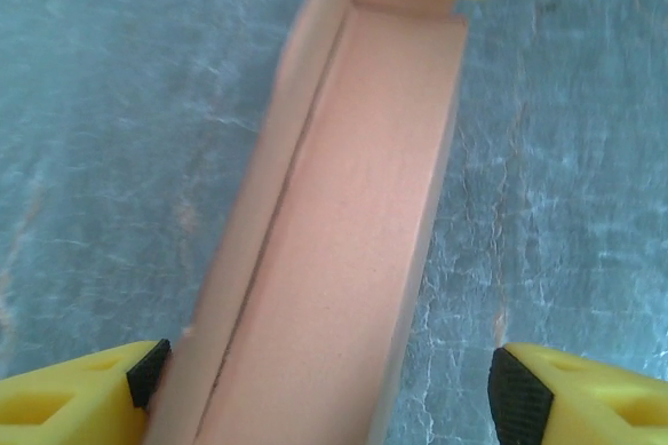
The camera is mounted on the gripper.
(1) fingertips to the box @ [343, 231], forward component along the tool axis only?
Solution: Around 3.2 centimeters
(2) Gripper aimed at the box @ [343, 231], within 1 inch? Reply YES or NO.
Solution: YES
